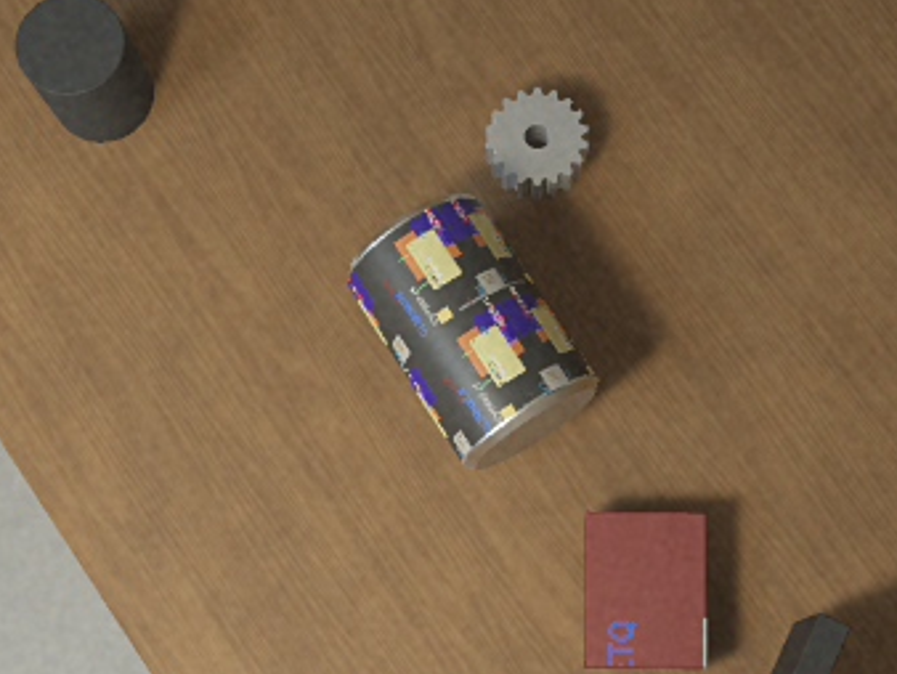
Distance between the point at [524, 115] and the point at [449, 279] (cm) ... 11.9
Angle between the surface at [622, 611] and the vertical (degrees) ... 90
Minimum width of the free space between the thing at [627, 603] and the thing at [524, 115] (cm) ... 16.2
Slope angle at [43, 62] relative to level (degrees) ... 0
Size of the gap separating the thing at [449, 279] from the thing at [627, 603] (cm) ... 4.4
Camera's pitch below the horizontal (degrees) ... 75
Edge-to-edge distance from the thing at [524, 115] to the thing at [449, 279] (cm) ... 2.6
